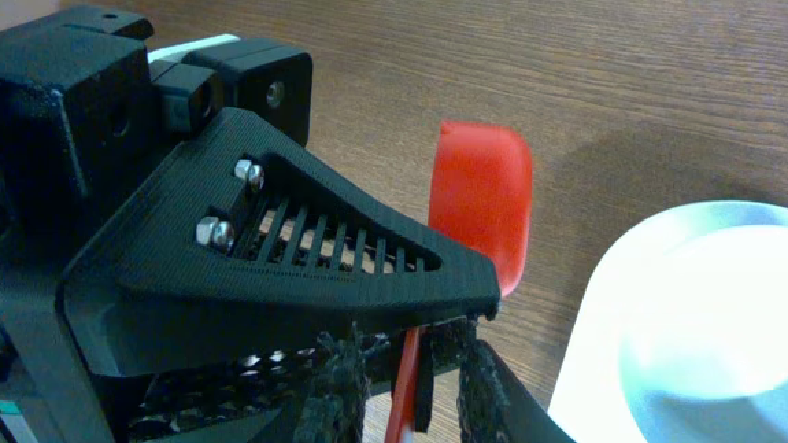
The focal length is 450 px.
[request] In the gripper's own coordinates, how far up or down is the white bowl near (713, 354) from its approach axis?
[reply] down by 9.3 centimetres
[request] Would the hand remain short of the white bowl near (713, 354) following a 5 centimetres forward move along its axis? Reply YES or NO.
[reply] YES
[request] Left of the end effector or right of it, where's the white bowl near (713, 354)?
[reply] right
